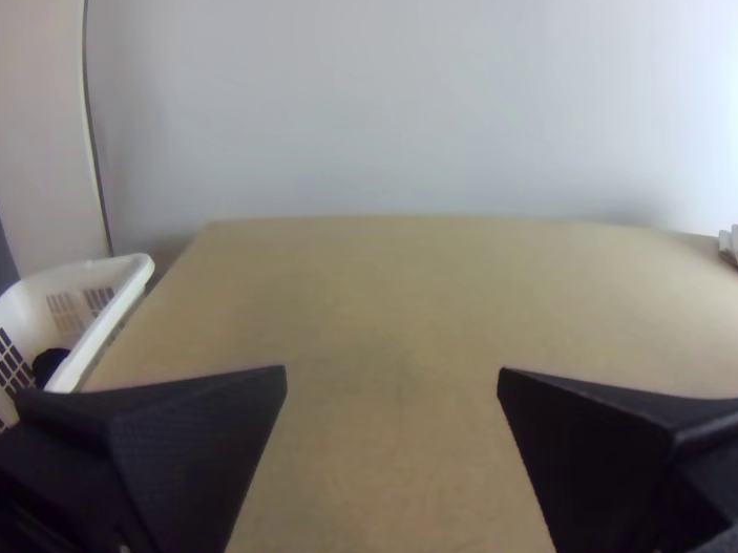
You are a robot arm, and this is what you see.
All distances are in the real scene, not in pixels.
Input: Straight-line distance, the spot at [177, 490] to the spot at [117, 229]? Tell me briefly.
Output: Roughly 86.5 cm.
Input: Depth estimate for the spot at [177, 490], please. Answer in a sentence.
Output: The depth is 5.2 cm.
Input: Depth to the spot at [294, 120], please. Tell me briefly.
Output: Around 59.8 cm.
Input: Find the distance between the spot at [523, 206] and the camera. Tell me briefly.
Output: Close to 67.7 cm.
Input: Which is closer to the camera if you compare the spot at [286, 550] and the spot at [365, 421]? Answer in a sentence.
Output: The spot at [286, 550] is the nearer one.
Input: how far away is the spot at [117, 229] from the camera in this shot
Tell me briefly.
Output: 69.6 cm, roughly.
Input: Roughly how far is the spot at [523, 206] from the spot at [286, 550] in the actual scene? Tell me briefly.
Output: Around 69.9 cm.
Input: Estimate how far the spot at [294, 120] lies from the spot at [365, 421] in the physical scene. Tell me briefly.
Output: Looks like 53.9 cm.
